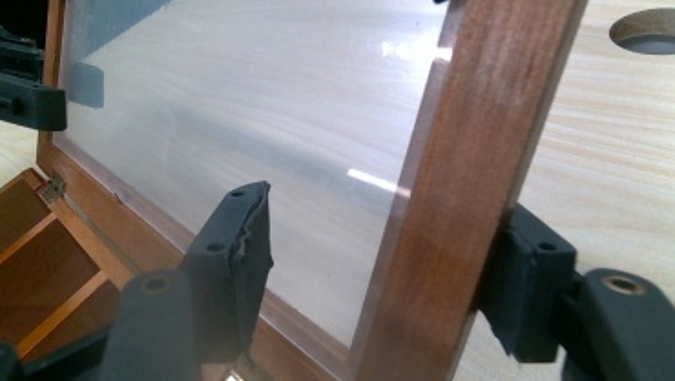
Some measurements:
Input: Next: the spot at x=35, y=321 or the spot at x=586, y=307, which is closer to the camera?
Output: The spot at x=586, y=307 is closest.
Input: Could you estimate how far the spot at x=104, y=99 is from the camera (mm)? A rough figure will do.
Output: The depth is 207 mm.
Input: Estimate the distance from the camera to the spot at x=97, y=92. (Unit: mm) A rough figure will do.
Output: The camera is 213 mm from the spot at x=97, y=92.
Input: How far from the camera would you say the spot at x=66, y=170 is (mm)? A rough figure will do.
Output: Roughly 210 mm.
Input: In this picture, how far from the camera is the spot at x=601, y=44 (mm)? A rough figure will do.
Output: Approximately 240 mm.
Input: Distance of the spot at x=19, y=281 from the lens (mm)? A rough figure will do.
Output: The camera is 184 mm from the spot at x=19, y=281.
